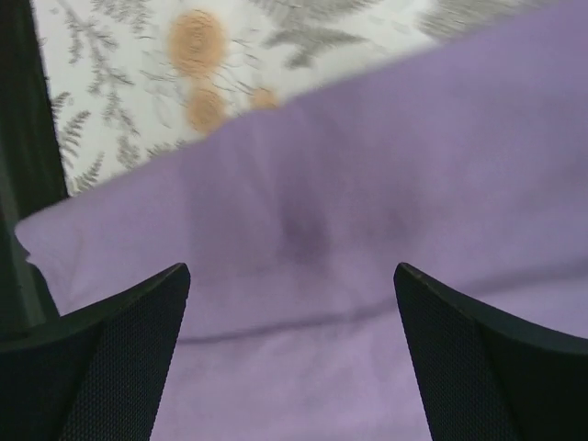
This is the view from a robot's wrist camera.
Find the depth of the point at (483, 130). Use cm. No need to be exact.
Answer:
20
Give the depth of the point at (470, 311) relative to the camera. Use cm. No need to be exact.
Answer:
9
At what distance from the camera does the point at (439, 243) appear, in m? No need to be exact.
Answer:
0.22
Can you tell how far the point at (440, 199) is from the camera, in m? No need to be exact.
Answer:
0.22
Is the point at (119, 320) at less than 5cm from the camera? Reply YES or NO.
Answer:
NO
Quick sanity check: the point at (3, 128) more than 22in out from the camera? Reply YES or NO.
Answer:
NO
